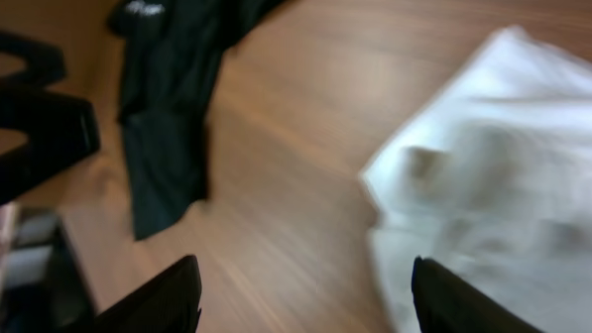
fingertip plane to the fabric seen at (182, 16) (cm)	39
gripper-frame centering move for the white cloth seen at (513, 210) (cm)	right: 11 and down: 3
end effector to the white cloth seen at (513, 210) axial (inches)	3
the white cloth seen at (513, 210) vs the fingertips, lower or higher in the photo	higher
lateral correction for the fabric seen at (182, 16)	left
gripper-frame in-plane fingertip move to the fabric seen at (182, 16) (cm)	left: 18 and up: 6
